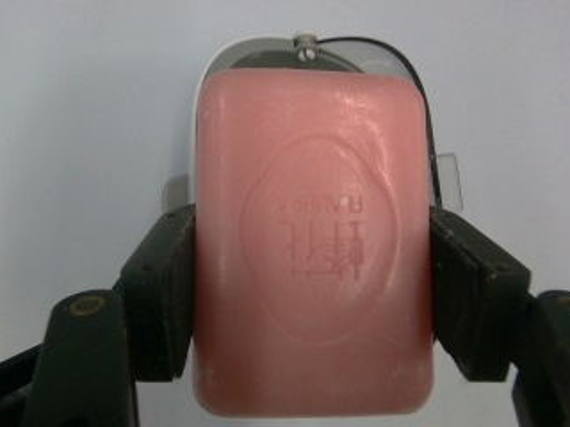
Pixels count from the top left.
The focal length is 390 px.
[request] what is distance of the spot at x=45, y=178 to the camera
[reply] About 172 millimetres.
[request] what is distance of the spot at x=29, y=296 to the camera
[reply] About 161 millimetres.
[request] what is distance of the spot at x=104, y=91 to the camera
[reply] About 185 millimetres.
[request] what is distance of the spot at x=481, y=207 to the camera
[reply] About 203 millimetres.
